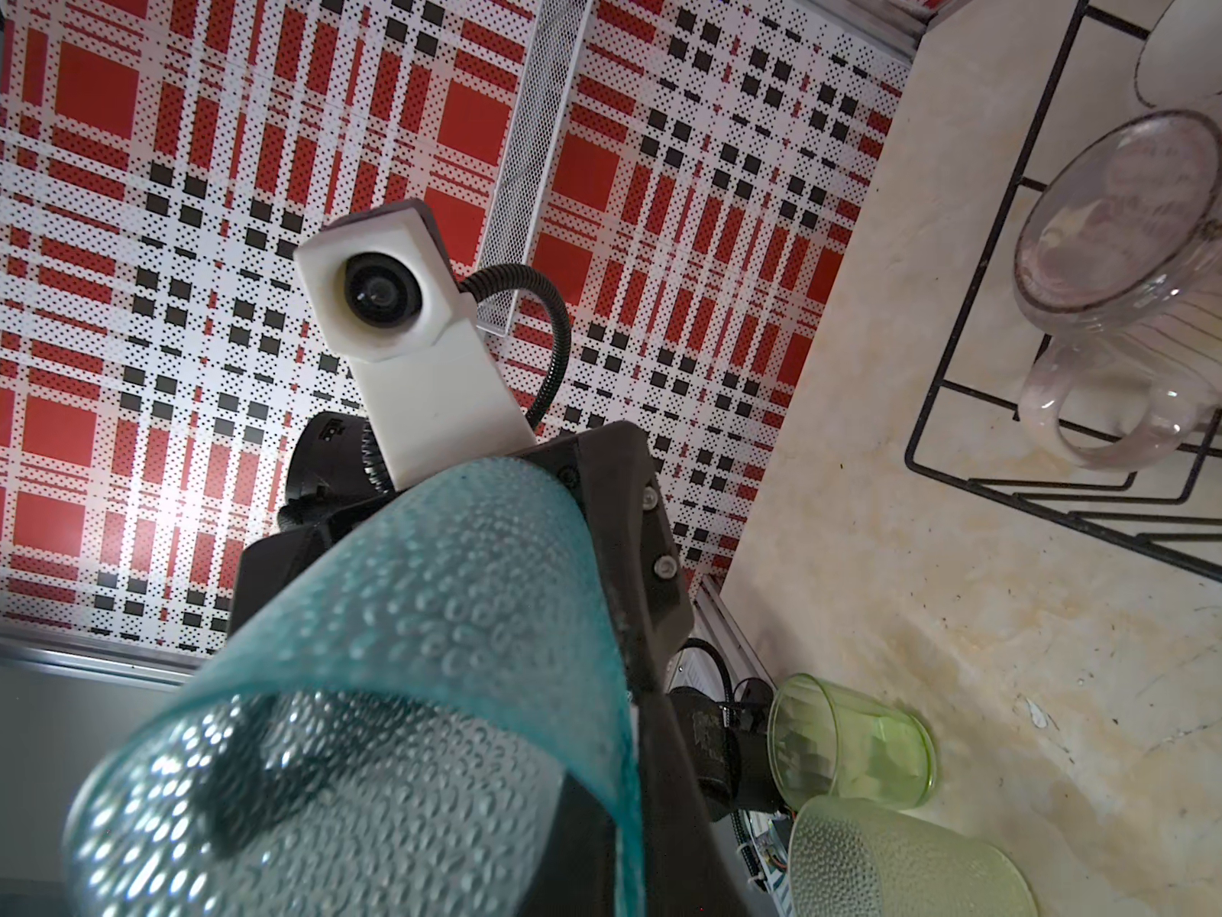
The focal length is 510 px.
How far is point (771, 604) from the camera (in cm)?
60.6
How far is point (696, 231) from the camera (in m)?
0.68
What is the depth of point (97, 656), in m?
0.65
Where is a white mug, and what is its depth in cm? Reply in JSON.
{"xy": [1185, 240], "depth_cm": 17.8}
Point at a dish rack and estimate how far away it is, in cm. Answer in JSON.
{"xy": [1109, 507], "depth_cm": 30.1}
